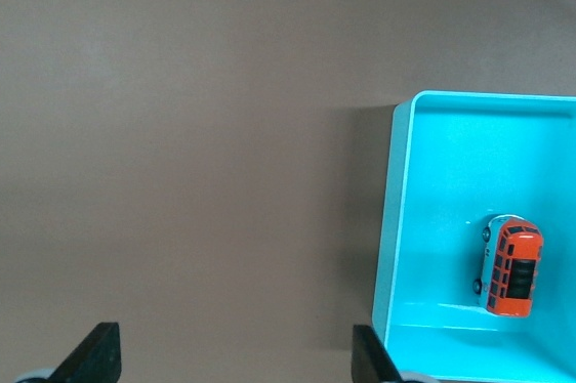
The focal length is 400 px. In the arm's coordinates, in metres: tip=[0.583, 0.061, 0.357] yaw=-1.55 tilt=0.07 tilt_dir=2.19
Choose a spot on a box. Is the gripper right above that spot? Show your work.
Box: at (476, 157)
Spot straight below the gripper: (269, 193)
Offset right in the picture: about 0.262 m
Offset up in the picture: about 0.045 m
Picture right, in the arm's axes = (cos(yaw), sin(yaw)) = (cos(-1.55), sin(-1.55)) = (0.021, -1.000)
Picture up, in the arm's axes = (-sin(yaw), cos(yaw)) = (1.000, 0.021)
Move = offset right * picture right + offset up * picture up = 0.262 * (0.021, -1.000) + 0.045 * (1.000, 0.021) = (0.051, -0.261) m
Goal = tip + move = (0.583, 0.061) + (0.051, -0.261) = (0.634, -0.200) m
Distance to move = sqrt(0.051^2 + (-0.261)^2) = 0.266 m
Lined up (within 0.02 m)? 0.266 >= 0.02, so no
